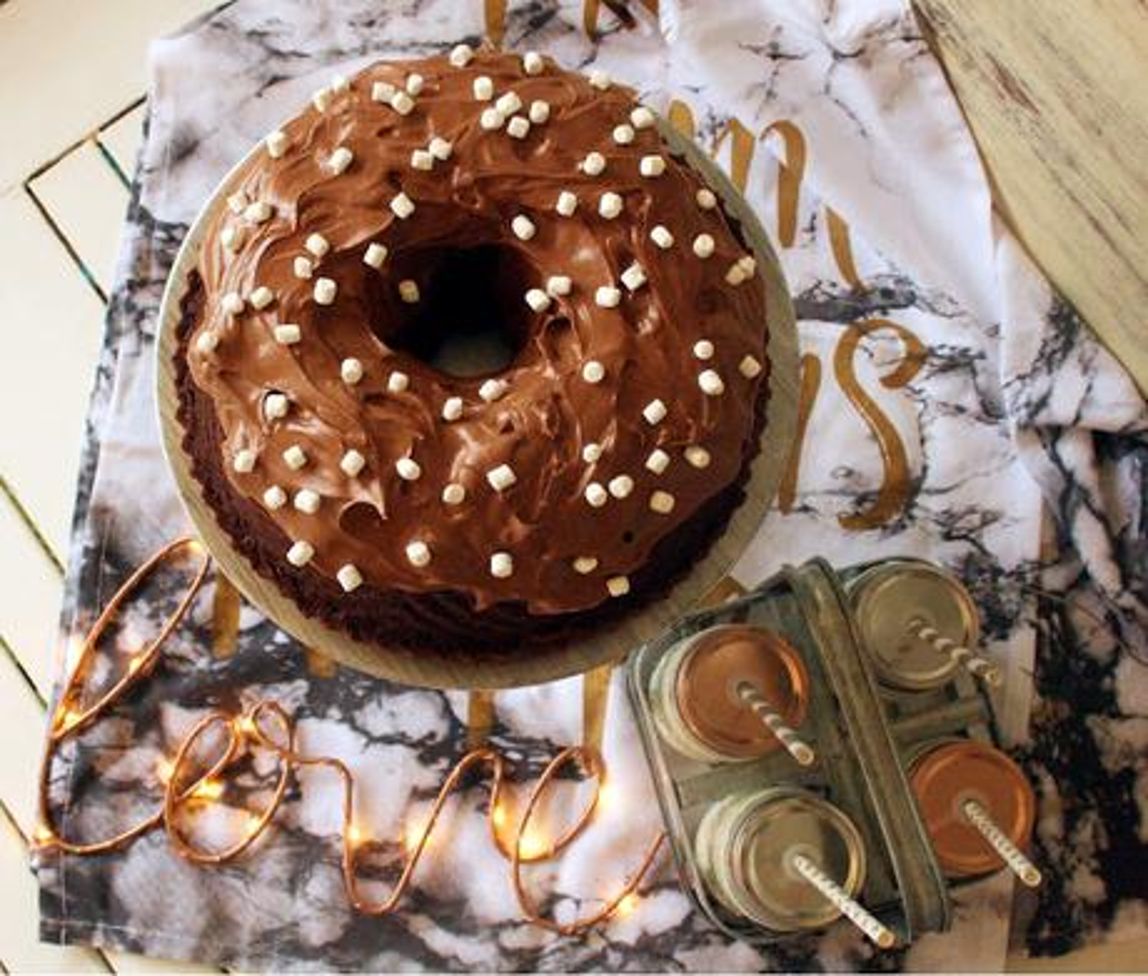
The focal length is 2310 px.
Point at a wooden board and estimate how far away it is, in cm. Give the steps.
Pixel: (555, 652)
Opposite edges: (210, 547), (789, 448)
Apparent size = √((789 - 210)² + (547 - 448)²) = 587 px
Physical size ≈ 26.9 cm
Distance = focal length × physical size / apparent size = 2310 × 26.9 / 587 = 105.9 cm
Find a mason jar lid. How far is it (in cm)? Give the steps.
Pixel: (964, 785)
Opposite edges: (952, 742), (992, 872)
Apparent size = √((992 - 952)² + (872 - 742)²) = 136 px
Physical size ≈ 6.6 cm
Distance = focal length × physical size / apparent size = 2310 × 6.6 / 136 = 112.1 cm
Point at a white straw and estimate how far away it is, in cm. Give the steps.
Pixel: (844, 902)
Opposite edges: (794, 857), (892, 944)
Apparent size = √((892 - 794)² + (944 - 857)²) = 131 px
Physical size ≈ 5.9 cm
Distance = focal length × physical size / apparent size = 2310 × 5.9 / 131 = 104.0 cm
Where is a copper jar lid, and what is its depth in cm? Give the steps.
Pixel: (722, 680)
Opposite edges: (705, 742), (777, 635)
Apparent size = √((777 - 705)² + (742 - 635)²) = 129 px
Physical size ≈ 6.2 cm
Distance = focal length × physical size / apparent size = 2310 × 6.2 / 129 = 111.0 cm
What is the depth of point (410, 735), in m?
1.179
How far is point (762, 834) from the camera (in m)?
1.081
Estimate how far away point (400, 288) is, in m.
1.041
